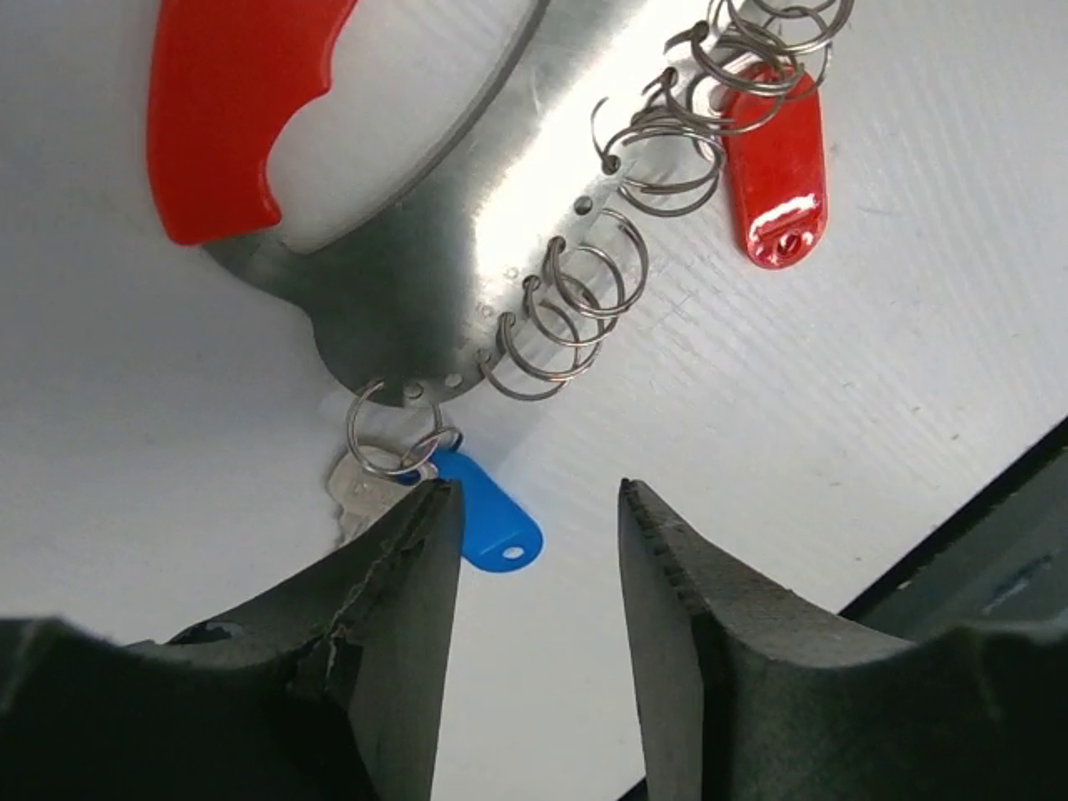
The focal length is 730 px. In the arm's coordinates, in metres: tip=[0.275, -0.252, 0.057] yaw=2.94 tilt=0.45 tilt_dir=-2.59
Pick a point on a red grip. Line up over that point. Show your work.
Red grip: at (242, 54)
Where the gripper would land: (492, 409)
Offset right in the picture ≈ -0.040 m
Offset up in the picture ≈ 0.082 m
Picture right, in the arm's axes = (cos(yaw), sin(yaw)) = (cos(2.94), sin(2.94)) = (-0.980, 0.200)
Picture up, in the arm's axes = (-sin(yaw), cos(yaw)) = (-0.200, -0.980)
Move = offset right · picture right + offset up · picture up = -0.040 · (-0.980, 0.200) + 0.082 · (-0.200, -0.980) = (0.023, -0.088) m
Goal = tip + move = (0.275, -0.252) + (0.023, -0.088) = (0.298, -0.340) m
Length of the move = √(0.023² + (-0.088)²) = 0.091 m
Lined up before the move (within 0.02 m)? 0.091 ≥ 0.02, so no
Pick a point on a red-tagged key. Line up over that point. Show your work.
Red-tagged key: at (773, 154)
Where the gripper would land: (492, 409)
Offset right in the picture ≈ 0.065 m
Offset up in the picture ≈ 0.057 m
Picture right, in the arm's axes = (cos(yaw), sin(yaw)) = (cos(2.94), sin(2.94)) = (-0.980, 0.200)
Picture up, in the arm's axes = (-sin(yaw), cos(yaw)) = (-0.200, -0.980)
Move = offset right · picture right + offset up · picture up = 0.065 · (-0.980, 0.200) + 0.057 · (-0.200, -0.980) = (-0.075, -0.043) m
Goal = tip + move = (0.275, -0.252) + (-0.075, -0.043) = (0.200, -0.295) m
Length of the move = √((-0.075)² + (-0.043)²) = 0.086 m
Lined up before the move (within 0.02 m)? 0.086 ≥ 0.02, so no
